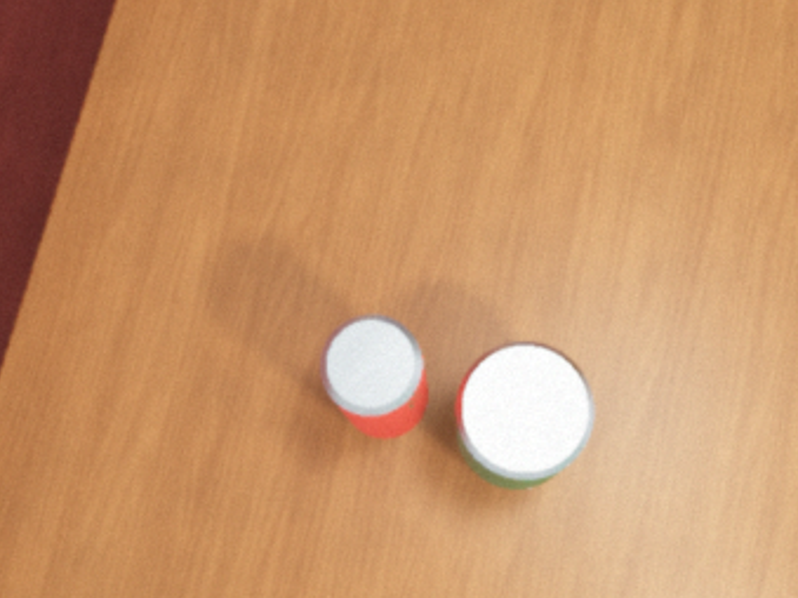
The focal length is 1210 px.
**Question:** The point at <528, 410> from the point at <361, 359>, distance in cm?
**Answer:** 9

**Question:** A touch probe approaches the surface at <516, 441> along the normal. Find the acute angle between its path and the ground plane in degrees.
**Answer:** 90

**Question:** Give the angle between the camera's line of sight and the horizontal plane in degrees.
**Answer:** 78

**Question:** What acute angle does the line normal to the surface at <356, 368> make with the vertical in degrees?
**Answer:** 0

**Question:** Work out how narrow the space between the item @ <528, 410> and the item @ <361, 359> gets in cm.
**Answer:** 2

